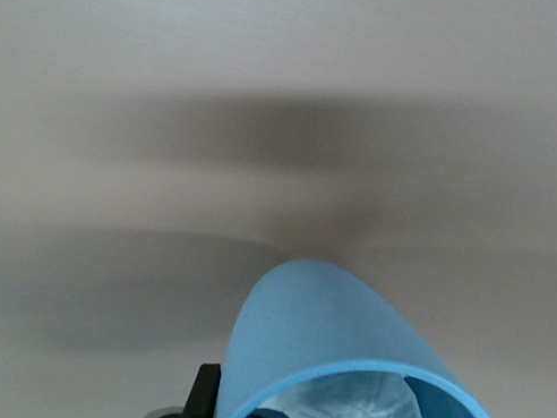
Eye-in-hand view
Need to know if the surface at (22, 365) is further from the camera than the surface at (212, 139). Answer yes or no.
Yes
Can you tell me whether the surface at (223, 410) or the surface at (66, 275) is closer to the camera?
The surface at (223, 410)
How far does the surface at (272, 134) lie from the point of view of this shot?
Roughly 20.5 centimeters
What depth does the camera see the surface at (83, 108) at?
Roughly 19.6 centimeters
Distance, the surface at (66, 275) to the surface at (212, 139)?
Roughly 11.0 centimeters
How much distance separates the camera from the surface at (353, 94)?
Roughly 20.1 centimeters
